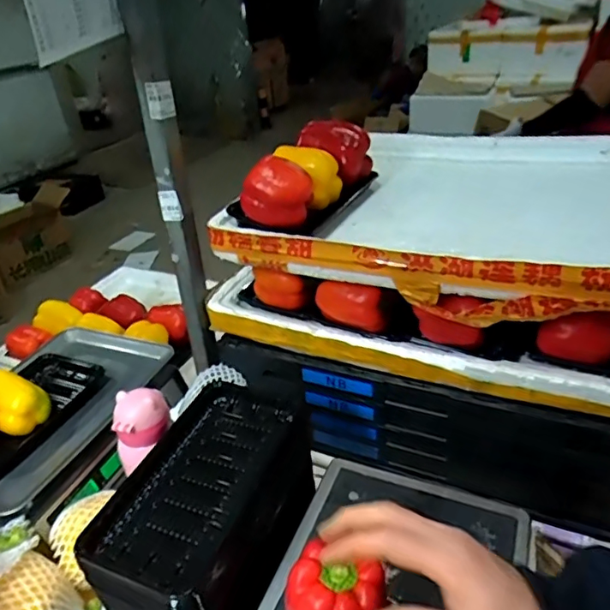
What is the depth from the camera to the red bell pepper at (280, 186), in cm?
66.9
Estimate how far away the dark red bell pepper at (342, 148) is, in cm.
78.3
